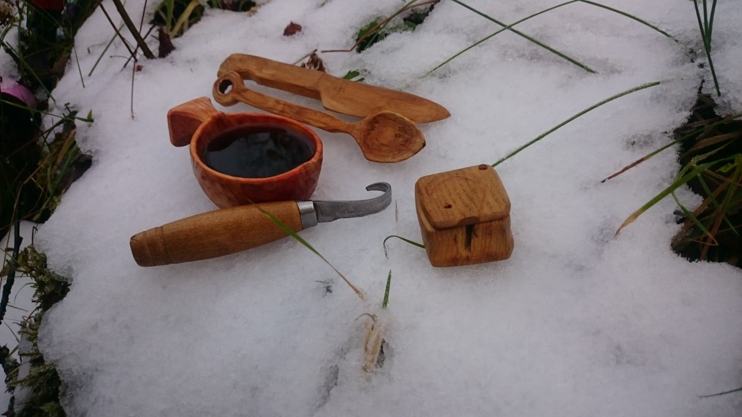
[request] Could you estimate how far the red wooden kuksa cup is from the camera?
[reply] Around 38.8 centimetres.
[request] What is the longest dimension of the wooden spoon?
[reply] Somewhere around 16.2 centimetres.
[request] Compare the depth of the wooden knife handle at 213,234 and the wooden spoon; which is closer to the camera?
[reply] The wooden knife handle is closest.
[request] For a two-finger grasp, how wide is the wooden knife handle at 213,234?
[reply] It's about 2.9 centimetres across.
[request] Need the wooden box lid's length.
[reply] 5.6 centimetres, roughly.
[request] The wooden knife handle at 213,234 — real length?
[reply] I make the wooden knife handle at 213,234 about 10.8 centimetres.
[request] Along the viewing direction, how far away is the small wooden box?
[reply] Looks like 36.4 centimetres.
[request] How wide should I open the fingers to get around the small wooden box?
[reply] About 5.8 centimetres across.
